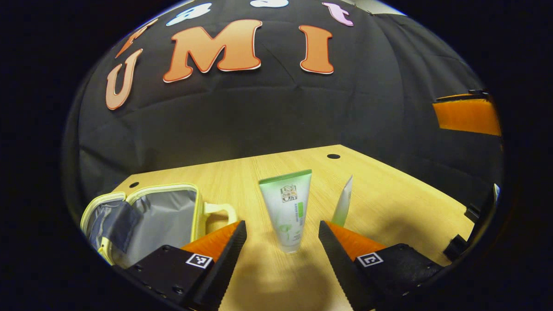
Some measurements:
The distance between the lens and the spot at pixel (x=177, y=184) is 0.295 metres.
distance from the spot at pixel (x=327, y=185) to the spot at pixel (x=295, y=76) is roughly 0.476 metres
The spot at pixel (x=169, y=236) lies at roughly 0.208 metres from the camera.
Measured from the camera, the spot at pixel (x=295, y=76) is 0.509 metres away.
The z-distance from the camera to the spot at pixel (x=375, y=65) is 0.502 metres.
The distance from the camera to the spot at pixel (x=327, y=185) is 0.381 metres.
The spot at pixel (x=158, y=153) appears at a camera distance of 0.517 metres.
